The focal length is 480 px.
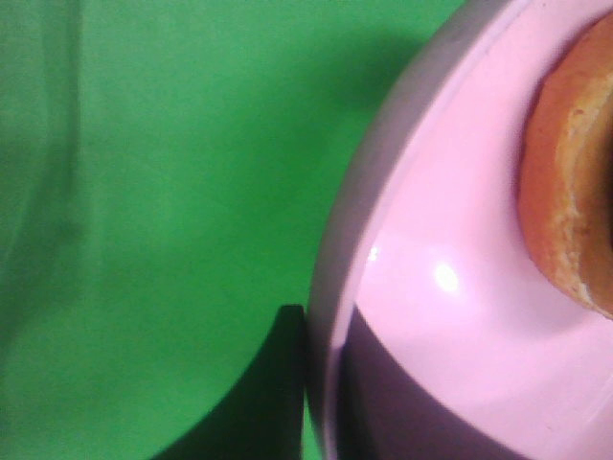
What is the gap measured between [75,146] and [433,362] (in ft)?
0.468

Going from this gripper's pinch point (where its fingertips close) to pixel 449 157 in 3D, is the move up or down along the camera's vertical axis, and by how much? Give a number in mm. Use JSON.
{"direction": "up", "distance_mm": 45}

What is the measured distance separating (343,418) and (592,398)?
128 mm

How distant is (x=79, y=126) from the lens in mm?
174

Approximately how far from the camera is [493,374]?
0.153 meters

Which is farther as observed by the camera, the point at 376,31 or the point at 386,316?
the point at 376,31

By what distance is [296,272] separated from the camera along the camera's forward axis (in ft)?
0.815

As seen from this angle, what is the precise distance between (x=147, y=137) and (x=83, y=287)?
0.212 feet

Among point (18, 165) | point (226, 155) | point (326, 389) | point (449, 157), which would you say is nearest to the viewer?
point (326, 389)

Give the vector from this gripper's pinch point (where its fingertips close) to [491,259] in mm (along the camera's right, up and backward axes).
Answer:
(55, 17, -22)

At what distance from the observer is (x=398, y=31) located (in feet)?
0.760

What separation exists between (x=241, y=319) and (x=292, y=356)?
0.157 meters

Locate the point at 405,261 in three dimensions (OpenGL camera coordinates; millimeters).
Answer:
(26, -13, -125)

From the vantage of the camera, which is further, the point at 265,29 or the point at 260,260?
the point at 260,260

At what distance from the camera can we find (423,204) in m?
0.123

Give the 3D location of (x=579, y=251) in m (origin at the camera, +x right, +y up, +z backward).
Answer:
(0.074, -0.011, -0.131)

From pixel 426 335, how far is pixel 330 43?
0.136m

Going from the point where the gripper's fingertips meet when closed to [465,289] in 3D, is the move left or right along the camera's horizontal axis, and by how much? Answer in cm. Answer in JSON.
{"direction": "right", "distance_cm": 4.7}

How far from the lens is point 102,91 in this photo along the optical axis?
0.174 metres

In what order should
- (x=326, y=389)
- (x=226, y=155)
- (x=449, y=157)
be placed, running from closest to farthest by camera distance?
(x=326, y=389) → (x=449, y=157) → (x=226, y=155)

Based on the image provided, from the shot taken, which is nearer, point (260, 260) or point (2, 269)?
point (2, 269)

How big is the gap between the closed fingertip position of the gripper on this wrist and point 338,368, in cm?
2.7

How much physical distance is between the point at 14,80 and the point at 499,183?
15.7 centimetres

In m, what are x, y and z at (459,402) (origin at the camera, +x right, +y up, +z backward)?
(0.047, -0.059, -0.148)

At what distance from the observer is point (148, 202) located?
0.195 metres

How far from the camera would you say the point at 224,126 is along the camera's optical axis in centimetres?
20.0

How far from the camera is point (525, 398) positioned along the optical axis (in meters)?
0.161
